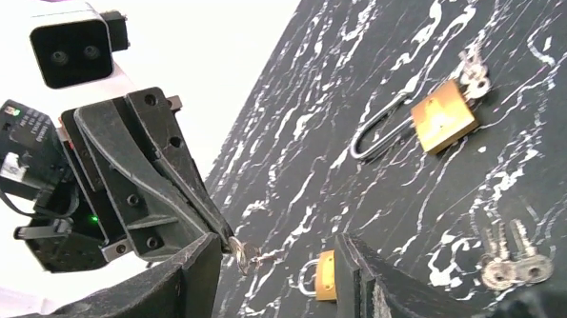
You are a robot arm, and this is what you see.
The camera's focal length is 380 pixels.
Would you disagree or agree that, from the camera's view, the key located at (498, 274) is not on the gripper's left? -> agree
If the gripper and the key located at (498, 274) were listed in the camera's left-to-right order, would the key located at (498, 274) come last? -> yes
